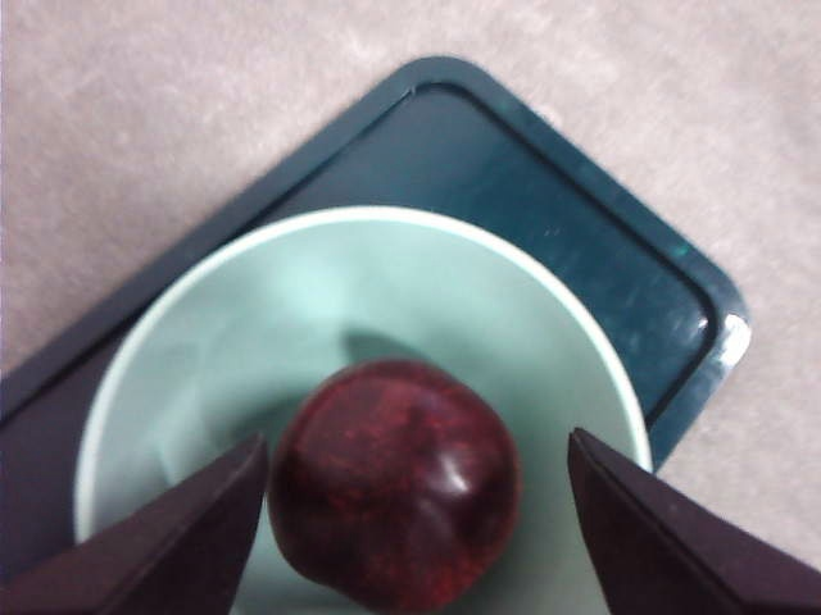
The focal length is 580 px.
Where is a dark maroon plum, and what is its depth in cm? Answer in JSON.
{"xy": [394, 490], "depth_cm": 12.1}
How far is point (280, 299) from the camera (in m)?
0.16
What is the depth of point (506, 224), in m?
0.21
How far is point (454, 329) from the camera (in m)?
0.18
